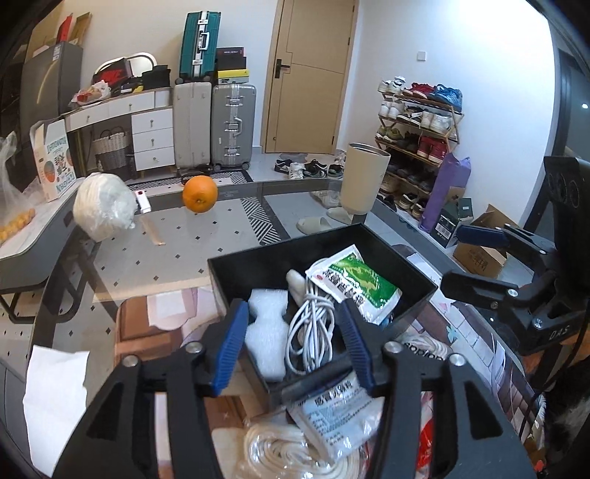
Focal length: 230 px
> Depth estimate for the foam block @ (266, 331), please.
0.184 metres.
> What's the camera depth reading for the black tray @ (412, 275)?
0.203 metres.
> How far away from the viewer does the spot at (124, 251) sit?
0.272 metres.
